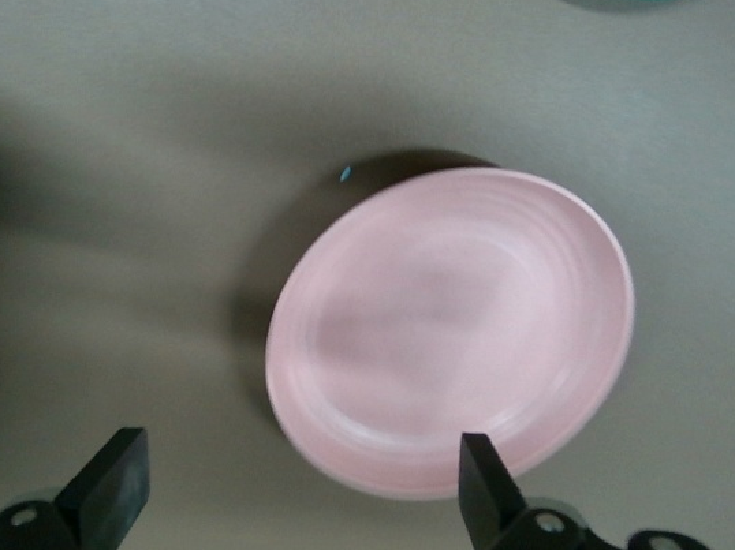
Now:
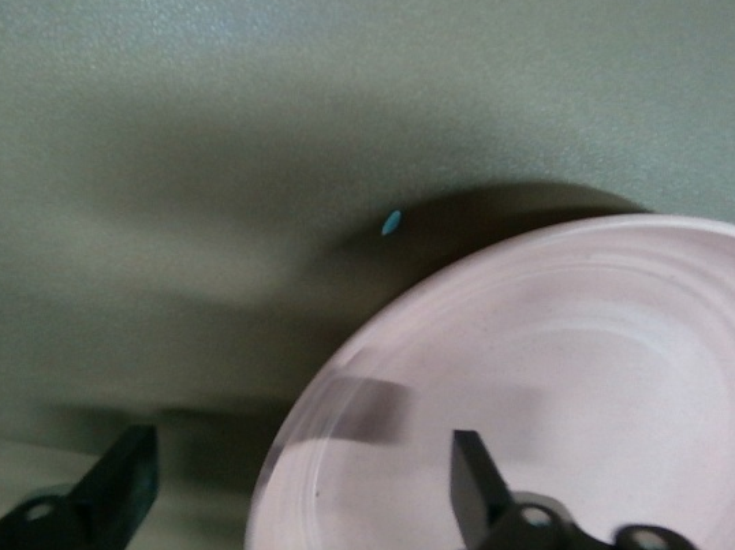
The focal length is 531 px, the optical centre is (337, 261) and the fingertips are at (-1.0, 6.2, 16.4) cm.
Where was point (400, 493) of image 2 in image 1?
[354, 339]
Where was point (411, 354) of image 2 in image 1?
[355, 252]
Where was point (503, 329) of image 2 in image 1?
[411, 236]
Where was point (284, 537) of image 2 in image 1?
[288, 364]
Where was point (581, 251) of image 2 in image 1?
[453, 189]
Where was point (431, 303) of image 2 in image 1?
[364, 219]
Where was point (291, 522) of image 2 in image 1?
[291, 352]
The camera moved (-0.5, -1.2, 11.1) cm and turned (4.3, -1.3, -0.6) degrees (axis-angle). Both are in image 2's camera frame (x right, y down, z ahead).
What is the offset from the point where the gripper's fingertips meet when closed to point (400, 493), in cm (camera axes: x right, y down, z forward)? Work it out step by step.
In image 1: (354, 339)
Lens distortion: small
Corrected for the turn = (354, 339) rotated by (-4.3, 1.3, 0.6) degrees = (365, 381)
Disparity in y = 381 − 493 = -112 px
Pixels from centre = 381 − 261 = 120 px
Depth = (focal length × move down − pixels from centre × move ahead) / disparity = (531 × (-1.2) − 120 × 11.1) / (-112) = (-637.2 − 1332) / (-112) = -1969.2 / (-112) = 17.6 cm
Right of the camera = (x − centre x) × depth / focal length = (400 − 337) × 17.6 / 531 = 2.1 cm
Down from the camera = (y − centre y) × depth / focal length = (493 − 261) × 17.6 / 531 = 7.7 cm
Offset = (right, down, depth) − fingertips = (2.1, 7.7, 17.6) − (-1.0, 6.2, 16.4) = (3.1, 1.5, 1.2) cm
Would the fingertips close on that exact spot? maybe
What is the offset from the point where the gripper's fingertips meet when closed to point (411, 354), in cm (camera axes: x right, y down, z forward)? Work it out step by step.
In image 1: (355, 252)
Lens distortion: small
Corrected for the turn = (355, 252) rotated by (-4.3, 1.3, 0.6) degrees = (367, 292)
Disparity in y = 292 − 354 = -62 px
Pixels from centre = 292 − 261 = 31 px
Depth = (focal length × move down − pixels from centre × move ahead) / disparity = (531 × (-1.2) − 31 × 11.1) / (-62) = (-637.2 − 344.1) / (-62) = -981.3 / (-62) = 15.8 cm
Right of the camera = (x − centre x) × depth / focal length = (411 − 337) × 15.8 / 531 = 2.2 cm
Down from the camera = (y − centre y) × depth / focal length = (354 − 261) × 15.8 / 531 = 2.8 cm
Offset = (right, down, depth) − fingertips = (2.2, 2.8, 15.8) − (-1.0, 6.2, 16.4) = (3.2, -3.4, -0.6) cm
Would the fingertips close on that exact spot? no
